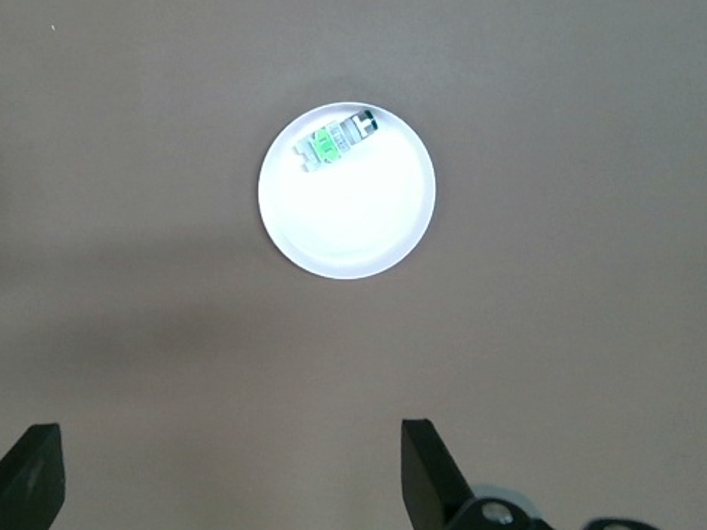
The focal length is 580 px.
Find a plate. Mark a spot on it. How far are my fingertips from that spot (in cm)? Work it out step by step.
Where the fingertips would meet: at (232, 431), depth ≈ 16.4 cm
Plate: at (345, 220), depth ≈ 62.1 cm
Forward = object depth − fingertip depth = 62.1 − 16.4 = 45.7 cm
Right of the fingertips ≈ 9.1 cm
Down from the fingertips ≈ -6.1 cm
Straight-line distance = √(forward² + right² + down²) = √(45.7² + 9.1² + (-6.1)²) = 47.0 cm
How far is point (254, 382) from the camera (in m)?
0.649
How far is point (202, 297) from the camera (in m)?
0.637
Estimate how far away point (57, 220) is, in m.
0.626
